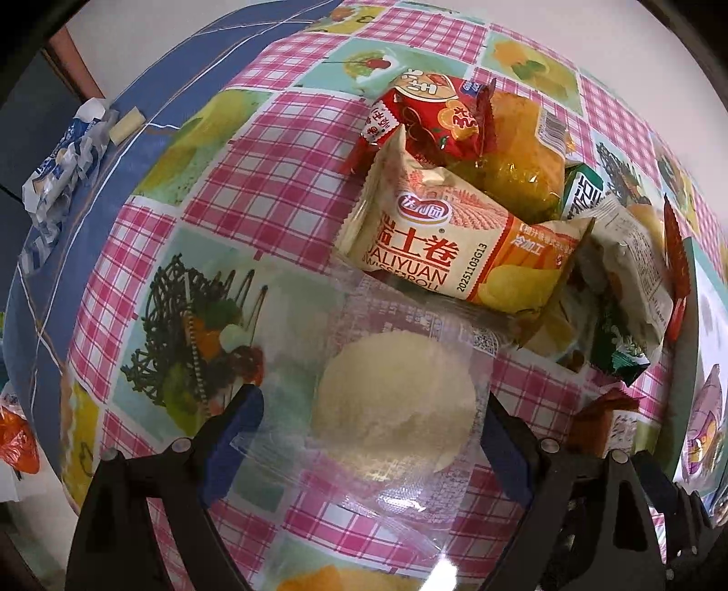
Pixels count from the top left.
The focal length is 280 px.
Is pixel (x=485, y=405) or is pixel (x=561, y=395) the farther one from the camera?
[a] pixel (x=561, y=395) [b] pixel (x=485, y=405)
a
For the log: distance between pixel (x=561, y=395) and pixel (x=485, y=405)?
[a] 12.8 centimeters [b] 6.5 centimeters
b
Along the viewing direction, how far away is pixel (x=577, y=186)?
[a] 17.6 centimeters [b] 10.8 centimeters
b
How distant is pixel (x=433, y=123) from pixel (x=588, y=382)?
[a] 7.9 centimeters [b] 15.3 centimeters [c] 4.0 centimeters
b
